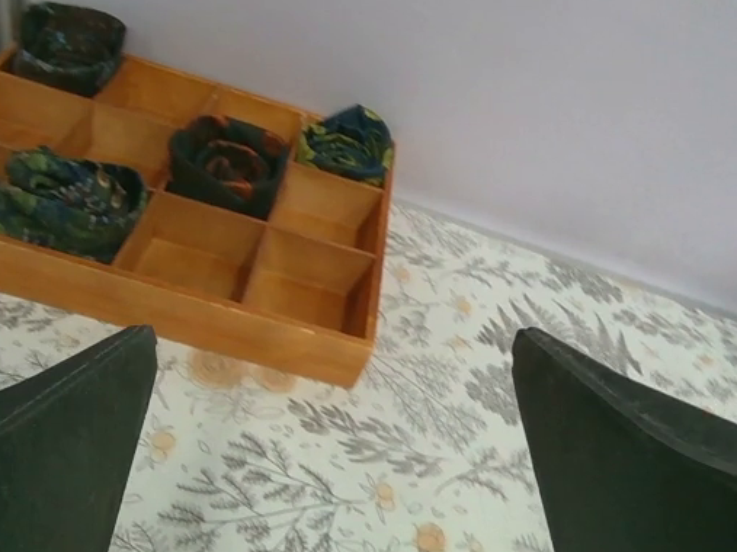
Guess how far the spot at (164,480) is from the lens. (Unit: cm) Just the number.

35.3

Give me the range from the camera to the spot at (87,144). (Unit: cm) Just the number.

49.1

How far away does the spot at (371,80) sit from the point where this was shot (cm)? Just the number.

55.7

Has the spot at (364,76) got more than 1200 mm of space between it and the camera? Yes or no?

No

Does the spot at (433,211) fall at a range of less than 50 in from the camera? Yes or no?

Yes

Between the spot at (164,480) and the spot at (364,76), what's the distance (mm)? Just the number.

374

